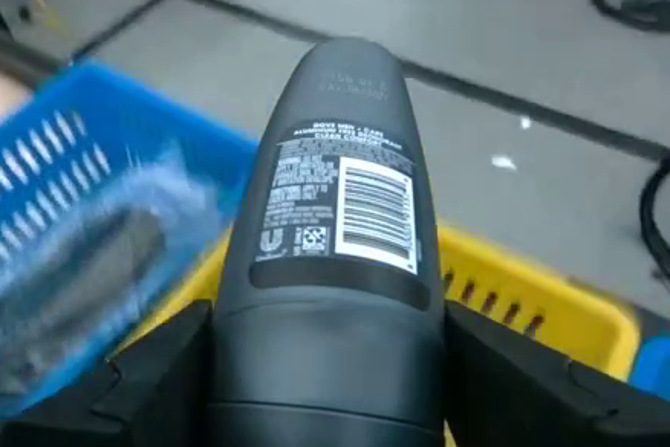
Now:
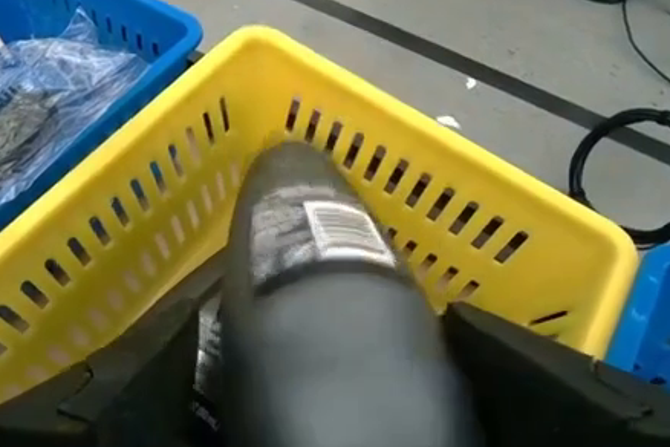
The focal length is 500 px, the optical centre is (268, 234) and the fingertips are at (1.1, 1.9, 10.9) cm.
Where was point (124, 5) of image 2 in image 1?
[203, 137]
